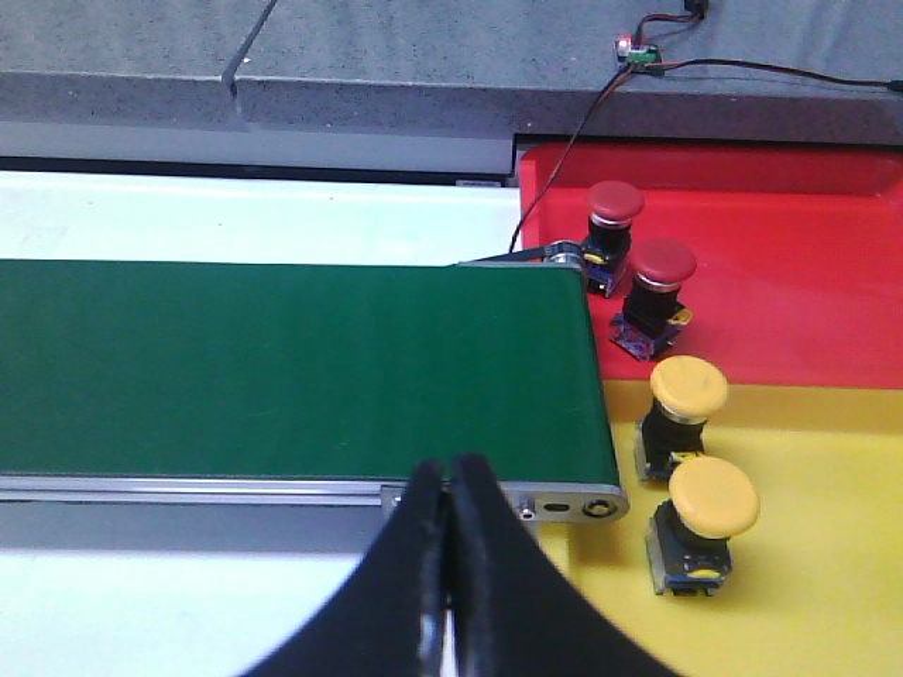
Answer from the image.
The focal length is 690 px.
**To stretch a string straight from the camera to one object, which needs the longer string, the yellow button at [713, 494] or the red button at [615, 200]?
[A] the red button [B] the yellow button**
A

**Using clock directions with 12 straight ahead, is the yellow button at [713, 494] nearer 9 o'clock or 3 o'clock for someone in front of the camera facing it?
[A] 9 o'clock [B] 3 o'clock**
A

